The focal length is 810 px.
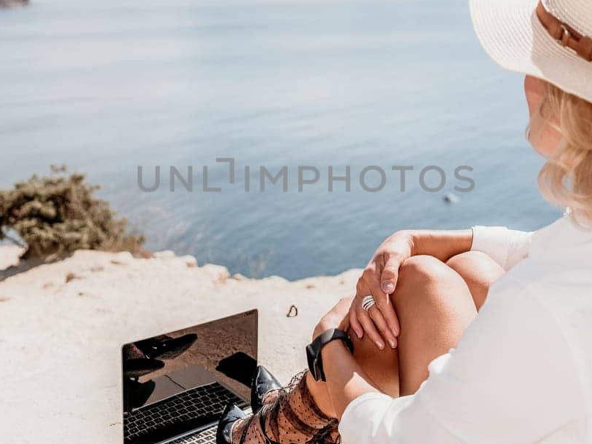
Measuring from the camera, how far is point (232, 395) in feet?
11.8

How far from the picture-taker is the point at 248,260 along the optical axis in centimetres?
1947

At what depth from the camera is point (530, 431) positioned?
1.32 meters

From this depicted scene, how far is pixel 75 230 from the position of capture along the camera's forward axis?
384 inches

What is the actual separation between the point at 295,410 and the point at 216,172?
26.3 meters

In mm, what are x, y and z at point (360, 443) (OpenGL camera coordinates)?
(132, -448, -1665)

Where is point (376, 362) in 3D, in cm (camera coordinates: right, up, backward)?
(22, -38, -223)

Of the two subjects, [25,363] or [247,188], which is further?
[247,188]

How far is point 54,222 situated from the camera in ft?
32.3

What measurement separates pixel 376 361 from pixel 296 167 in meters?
25.9

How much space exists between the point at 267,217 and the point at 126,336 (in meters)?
17.7

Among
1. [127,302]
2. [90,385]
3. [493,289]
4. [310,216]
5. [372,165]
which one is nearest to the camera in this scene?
[493,289]

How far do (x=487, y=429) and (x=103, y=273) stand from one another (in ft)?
19.2

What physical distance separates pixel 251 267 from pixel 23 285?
35.4ft

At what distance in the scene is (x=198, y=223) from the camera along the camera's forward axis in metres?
22.0

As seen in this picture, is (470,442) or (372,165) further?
(372,165)

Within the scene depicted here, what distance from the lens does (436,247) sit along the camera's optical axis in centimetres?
249

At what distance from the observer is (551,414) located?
50.8 inches

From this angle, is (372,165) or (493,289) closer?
(493,289)

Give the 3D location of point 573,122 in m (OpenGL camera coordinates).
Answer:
(0.48, 0.17, -1.38)

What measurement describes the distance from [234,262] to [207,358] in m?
15.8

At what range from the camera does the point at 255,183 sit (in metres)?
26.2

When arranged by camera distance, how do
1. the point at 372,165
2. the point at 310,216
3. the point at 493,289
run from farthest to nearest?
the point at 372,165, the point at 310,216, the point at 493,289
